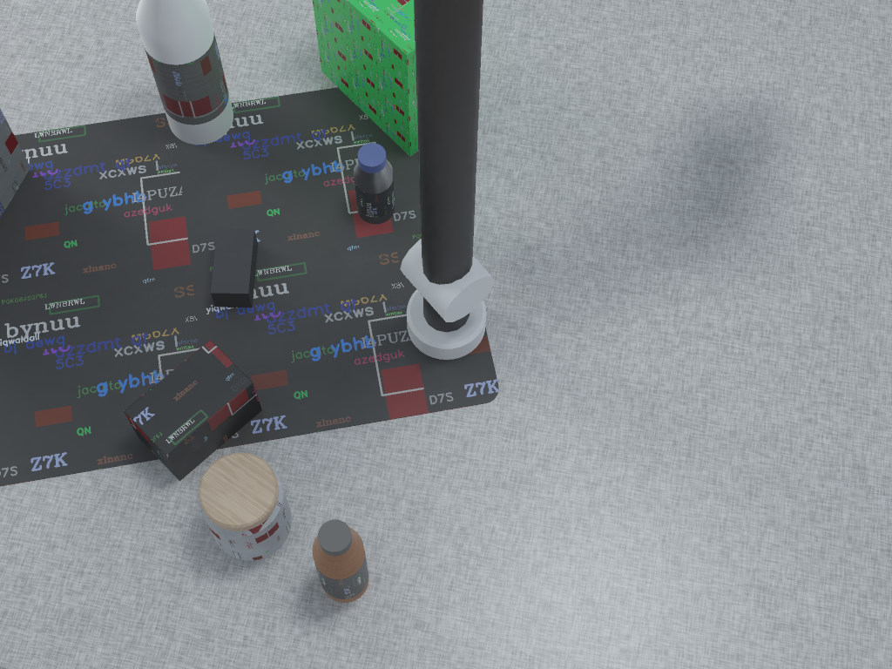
**What's the distance to the box @ <373, 60> from the camera position in meters? No need to be exact.**
Approx. 1.4 metres.

**What depth would a depth sensor at the camera report for the bottle @ <341, 562> in meters? No need to be exact.**
Approx. 1.2 metres.

**What depth does the camera see the surface at <334, 545> at in meters? No need to be exact.**
Approx. 1.2 metres.

**From the camera, how far is the surface at <219, 469> in meters? No need to be exact.**
Approx. 1.2 metres.

**depth of the surface at <381, 88>
In meters, please. No need to be exact.**
Approx. 1.4 metres.

**Would you say the surface at <397, 121> or the jar @ <245, 506> is farther from the camera?**
The surface at <397, 121>.

**How far does the surface at <848, 463> lie from the point of view of this shot in meters? No need to be exact.**
Approx. 1.3 metres.

**how far is the box @ <373, 60> from the jar @ <245, 506> in real life
In meters, please. No need to be exact.**
Approx. 0.5 metres.

